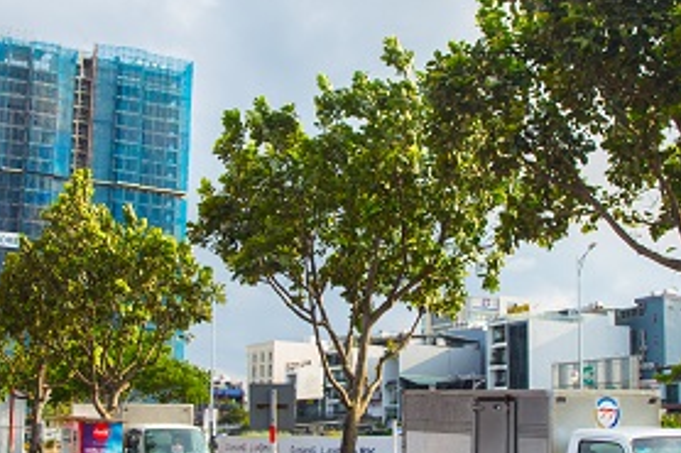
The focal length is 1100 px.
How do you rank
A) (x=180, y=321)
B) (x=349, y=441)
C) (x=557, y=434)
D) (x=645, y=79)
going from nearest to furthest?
1. (x=645, y=79)
2. (x=557, y=434)
3. (x=349, y=441)
4. (x=180, y=321)

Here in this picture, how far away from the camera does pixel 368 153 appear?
52.6 ft

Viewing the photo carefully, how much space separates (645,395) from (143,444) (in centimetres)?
1442

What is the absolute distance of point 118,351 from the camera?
1180 inches

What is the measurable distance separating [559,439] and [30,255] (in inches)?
795

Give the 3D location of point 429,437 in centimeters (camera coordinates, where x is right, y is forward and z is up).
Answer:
(134, 1643, -316)

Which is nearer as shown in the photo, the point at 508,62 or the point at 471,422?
the point at 508,62

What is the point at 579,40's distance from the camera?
10724mm

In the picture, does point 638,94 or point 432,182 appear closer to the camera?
point 638,94

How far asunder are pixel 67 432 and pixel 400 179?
1189 centimetres

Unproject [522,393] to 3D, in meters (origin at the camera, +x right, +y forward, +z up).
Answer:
(2.47, 14.83, -2.26)

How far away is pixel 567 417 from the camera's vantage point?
46.7 ft

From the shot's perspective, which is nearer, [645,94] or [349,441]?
[645,94]

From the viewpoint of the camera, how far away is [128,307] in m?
29.4

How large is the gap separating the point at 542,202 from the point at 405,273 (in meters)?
4.06

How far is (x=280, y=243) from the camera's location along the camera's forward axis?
16911 millimetres

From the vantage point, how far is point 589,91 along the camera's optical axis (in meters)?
11.9

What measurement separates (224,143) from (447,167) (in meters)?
4.38

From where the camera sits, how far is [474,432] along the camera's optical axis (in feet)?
50.3

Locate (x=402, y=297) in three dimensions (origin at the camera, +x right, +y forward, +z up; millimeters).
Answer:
(1002, 17600, -1142)

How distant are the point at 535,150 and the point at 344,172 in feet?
14.7

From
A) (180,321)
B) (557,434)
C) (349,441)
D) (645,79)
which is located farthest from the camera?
(180,321)

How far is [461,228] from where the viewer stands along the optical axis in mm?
17162
